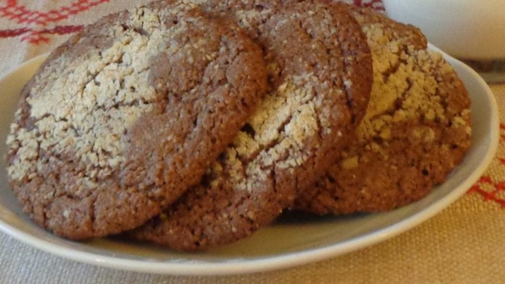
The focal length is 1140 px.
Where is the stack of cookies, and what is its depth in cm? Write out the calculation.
Pixel: (231, 118)
Endpoints: (6, 144), (466, 93)
Apparent size = sqrt((466 - 6)^2 + (144 - 93)^2) = 463 px
Real size: about 13.3 cm
Depth = focal length * real size / apparent size = 1140 * 13.3 / 463 = 32.7 cm
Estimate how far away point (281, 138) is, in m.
0.32
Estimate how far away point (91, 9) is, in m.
0.51
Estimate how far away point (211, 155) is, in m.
0.32
